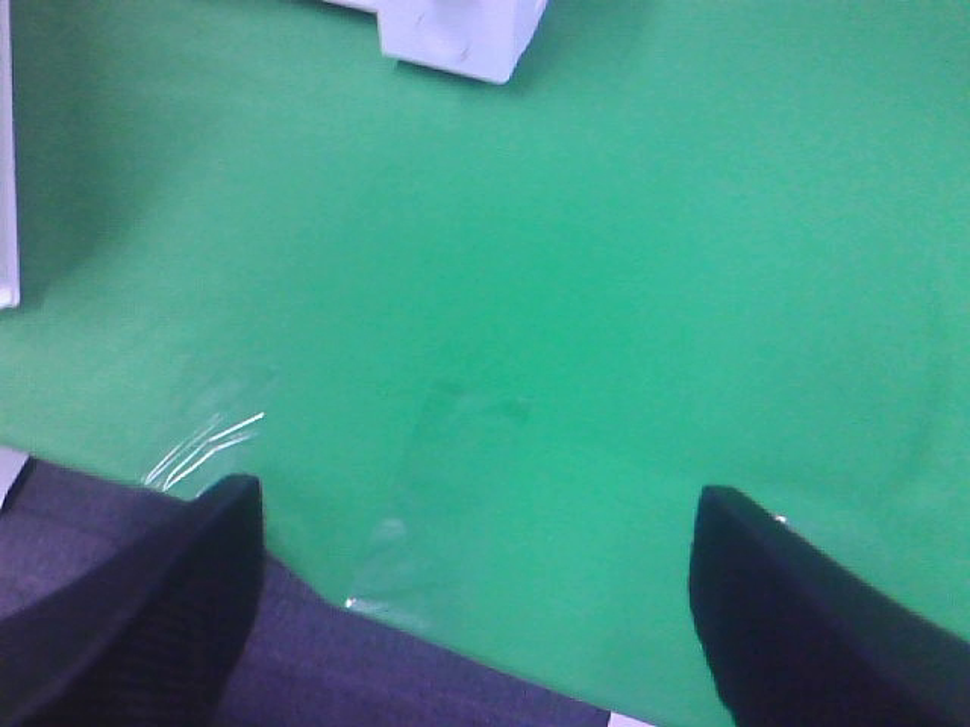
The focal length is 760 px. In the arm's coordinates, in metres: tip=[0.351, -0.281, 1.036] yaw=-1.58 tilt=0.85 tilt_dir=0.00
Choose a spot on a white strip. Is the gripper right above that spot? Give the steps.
White strip: pixel (11, 461)
Where the gripper would land: (474, 674)
Error right in the picture ≈ -0.259 m
Error up in the picture ≈ 0.111 m
Picture right, in the arm's axes = (cos(yaw), sin(yaw)) = (cos(-1.58), sin(-1.58)) = (-0.009, -1.000)
Picture up, in the arm's axes = (-sin(yaw), cos(yaw)) = (1.000, -0.009)
Move = error right · picture right + error up · picture up = -0.259 · (-0.009, -1.000) + 0.111 · (1.000, -0.009) = (0.113, 0.258) m
Goal = tip + move = (0.351, -0.281) + (0.113, 0.258) = (0.464, -0.023) m
Length of the move = √(0.113² + 0.258²) = 0.282 m
Lined up (within 0.02 m)? 0.282 ≥ 0.02, so no
